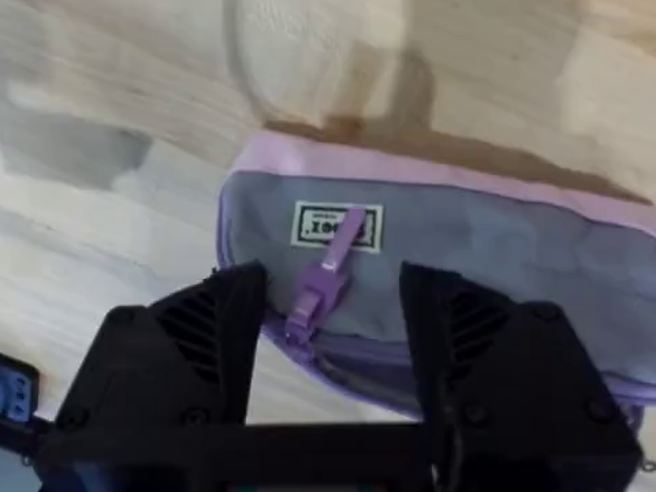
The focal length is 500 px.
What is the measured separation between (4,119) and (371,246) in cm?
21.8

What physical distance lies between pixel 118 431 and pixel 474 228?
0.550 feet

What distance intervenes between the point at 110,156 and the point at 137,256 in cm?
6.9

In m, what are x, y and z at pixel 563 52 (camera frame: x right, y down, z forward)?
(0.102, -0.084, 0.214)

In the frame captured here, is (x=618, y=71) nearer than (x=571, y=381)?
No

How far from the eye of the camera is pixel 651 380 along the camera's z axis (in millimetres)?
202

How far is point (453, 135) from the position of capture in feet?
0.796

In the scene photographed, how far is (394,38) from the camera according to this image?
0.222 meters

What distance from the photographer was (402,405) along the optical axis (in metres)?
0.207

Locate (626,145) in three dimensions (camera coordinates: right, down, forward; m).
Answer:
(0.139, -0.047, 0.233)

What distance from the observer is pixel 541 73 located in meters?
0.221

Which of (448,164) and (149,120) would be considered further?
(149,120)

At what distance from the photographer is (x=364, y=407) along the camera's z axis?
370mm

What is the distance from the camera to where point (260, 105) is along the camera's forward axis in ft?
0.816

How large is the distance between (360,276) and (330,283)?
0.60 inches

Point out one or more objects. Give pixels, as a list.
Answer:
- bag [541,295]

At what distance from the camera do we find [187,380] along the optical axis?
0.411 feet
